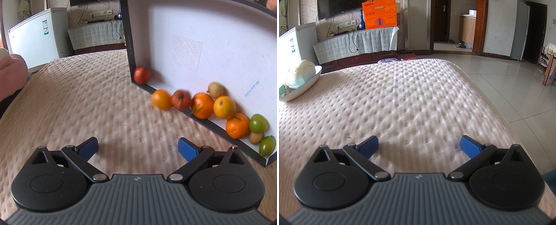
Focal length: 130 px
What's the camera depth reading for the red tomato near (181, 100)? About 17.8 centimeters from the camera.
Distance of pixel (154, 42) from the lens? About 21.3 centimeters from the camera.
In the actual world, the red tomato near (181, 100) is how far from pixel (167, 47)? 9.5 centimeters or so.
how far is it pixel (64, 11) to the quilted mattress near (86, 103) I'd say 199.7 centimeters.
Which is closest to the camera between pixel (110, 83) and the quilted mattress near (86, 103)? The quilted mattress near (86, 103), I think.
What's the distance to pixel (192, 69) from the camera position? Approximately 18.4 centimeters.
